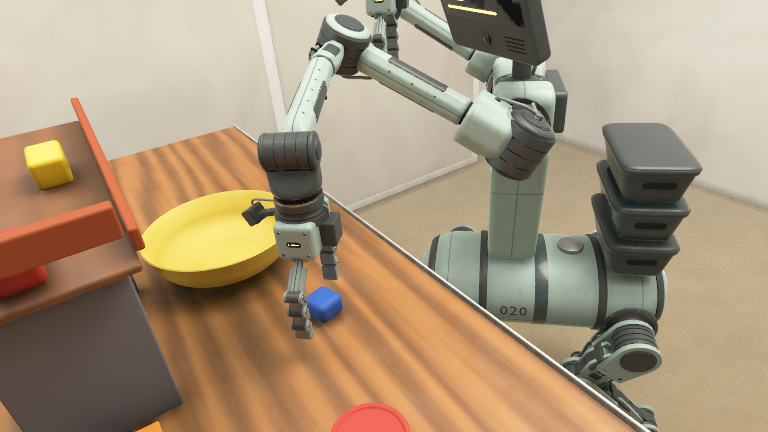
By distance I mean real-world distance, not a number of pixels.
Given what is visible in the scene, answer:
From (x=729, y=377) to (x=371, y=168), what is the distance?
5.516 ft

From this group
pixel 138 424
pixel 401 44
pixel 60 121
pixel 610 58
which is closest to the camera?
pixel 138 424

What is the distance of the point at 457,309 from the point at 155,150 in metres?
1.049

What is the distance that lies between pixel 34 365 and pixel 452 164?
2.510 m

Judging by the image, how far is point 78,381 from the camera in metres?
0.532

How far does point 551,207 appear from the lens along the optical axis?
2.451 meters

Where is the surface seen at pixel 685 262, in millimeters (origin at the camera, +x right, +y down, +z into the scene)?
(1227, 189, 2004)

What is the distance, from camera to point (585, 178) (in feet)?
8.797

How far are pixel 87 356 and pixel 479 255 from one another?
0.849 m

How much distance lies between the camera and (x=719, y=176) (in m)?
2.420

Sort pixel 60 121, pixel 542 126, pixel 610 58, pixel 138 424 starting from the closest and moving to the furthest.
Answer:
pixel 138 424, pixel 542 126, pixel 60 121, pixel 610 58

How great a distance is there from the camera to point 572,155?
9.644 ft

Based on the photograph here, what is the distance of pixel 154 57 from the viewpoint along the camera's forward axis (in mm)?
1765

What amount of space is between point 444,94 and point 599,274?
57.3 centimetres

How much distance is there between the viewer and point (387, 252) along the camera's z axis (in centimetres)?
87.3

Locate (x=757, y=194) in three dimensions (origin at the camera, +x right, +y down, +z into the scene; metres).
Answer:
(1.750, -0.101, 2.307)

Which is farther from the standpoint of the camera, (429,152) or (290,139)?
(429,152)

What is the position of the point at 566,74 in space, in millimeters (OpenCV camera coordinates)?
(1091, -846, 2943)

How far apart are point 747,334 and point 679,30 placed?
146.4 centimetres

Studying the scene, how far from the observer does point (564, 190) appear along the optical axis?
2.586 m

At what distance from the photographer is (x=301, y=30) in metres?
2.031

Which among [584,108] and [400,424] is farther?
[584,108]
